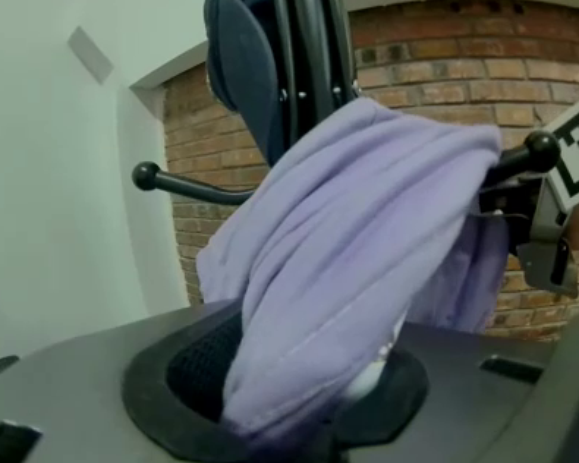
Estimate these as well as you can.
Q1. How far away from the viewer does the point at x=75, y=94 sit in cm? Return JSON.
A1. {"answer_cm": 49.0}

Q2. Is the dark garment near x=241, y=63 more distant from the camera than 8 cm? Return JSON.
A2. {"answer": true}

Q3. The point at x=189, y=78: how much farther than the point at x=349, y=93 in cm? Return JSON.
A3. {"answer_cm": 50.6}

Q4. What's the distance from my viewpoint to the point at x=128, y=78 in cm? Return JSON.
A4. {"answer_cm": 56.1}

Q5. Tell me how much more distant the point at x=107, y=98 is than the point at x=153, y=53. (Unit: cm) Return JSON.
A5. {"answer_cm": 7.5}

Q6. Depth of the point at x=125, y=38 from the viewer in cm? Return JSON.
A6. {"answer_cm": 51.1}

